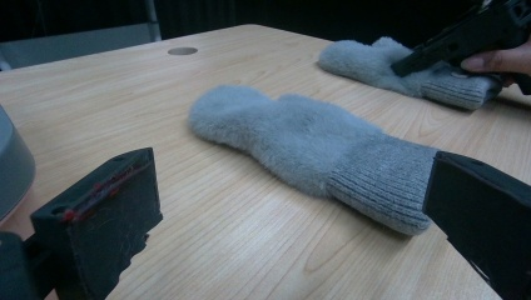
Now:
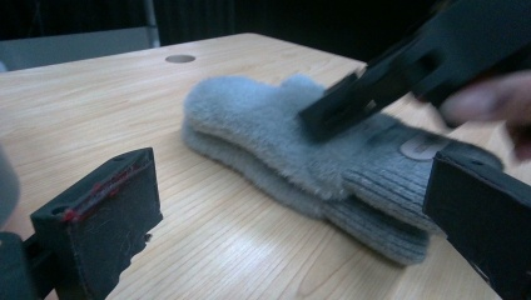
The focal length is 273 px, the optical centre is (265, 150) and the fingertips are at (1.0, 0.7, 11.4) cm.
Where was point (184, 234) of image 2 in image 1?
[192, 216]
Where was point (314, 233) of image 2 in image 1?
[321, 211]
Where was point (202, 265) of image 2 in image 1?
[210, 245]
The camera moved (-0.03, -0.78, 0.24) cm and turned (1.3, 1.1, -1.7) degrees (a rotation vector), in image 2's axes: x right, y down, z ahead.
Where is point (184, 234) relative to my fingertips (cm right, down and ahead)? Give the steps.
In image 1: (192, 216)
Lens distortion: small
With the camera's turn undone = (192, 216) rotated by (-1.3, -1.1, 1.7) degrees = (184, 221)
Shift in y = 221 - 234 = -13 px
Pixels from centre = 221 - 150 = 71 px
Depth = (focal length * move down - pixels from centre * move ahead) / shift = (273 * (-0.78) - 71 * 0.24) / (-13) = (-212.94 - 17.04) / (-13) = -229.98 / (-13) = 17.7 cm
Right of the camera = (x - centre x) * depth / focal length = (184 - 265) * 17.7 / 273 = -5.3 cm
Down from the camera = (y - centre y) * depth / focal length = (234 - 150) * 17.7 / 273 = 5.4 cm
From the fingertips = (right, down, depth) - fingertips = (-5.3, 5.4, 17.7) - (1.0, 0.7, 11.4) = (-6.3, 4.7, 6.3) cm
Would the fingertips close on that exact spot? no
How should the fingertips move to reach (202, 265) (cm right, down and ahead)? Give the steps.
In image 1: (210, 245)
Lens distortion: small, but there's too little parallax to triangulate reliably
Depth: about 15.3 cm
Right of the camera = (x - centre x) * depth / focal length = (202 - 265) * 15.3 / 273 = -3.5 cm
Down from the camera = (y - centre y) * depth / focal length = (265 - 150) * 15.3 / 273 = 6.4 cm
From the fingertips = (right, down, depth) - fingertips = (-3.5, 6.4, 15.3) - (1.0, 0.7, 11.4) = (-4.5, 5.7, 3.9) cm
Would the fingertips close on that exact spot? no
